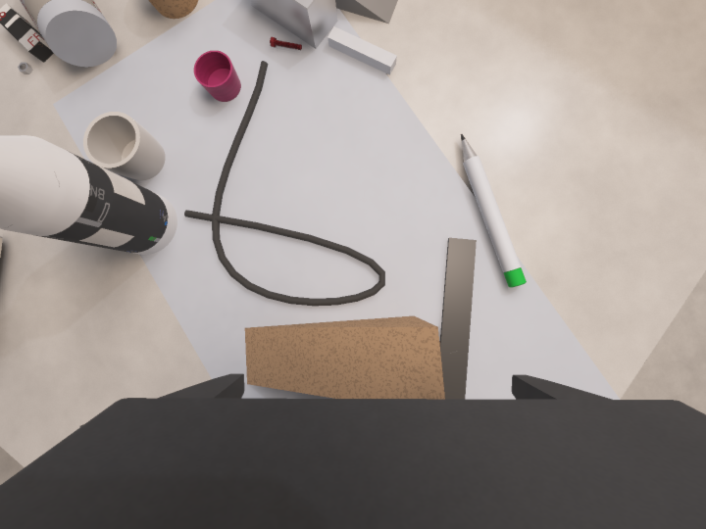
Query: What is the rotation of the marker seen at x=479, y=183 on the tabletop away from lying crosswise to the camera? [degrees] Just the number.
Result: 72
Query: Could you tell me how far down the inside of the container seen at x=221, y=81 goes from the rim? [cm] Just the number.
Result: 2.0
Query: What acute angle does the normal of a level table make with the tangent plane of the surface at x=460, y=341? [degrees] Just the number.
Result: 90
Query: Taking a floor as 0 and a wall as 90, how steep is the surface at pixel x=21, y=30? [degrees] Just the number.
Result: 0
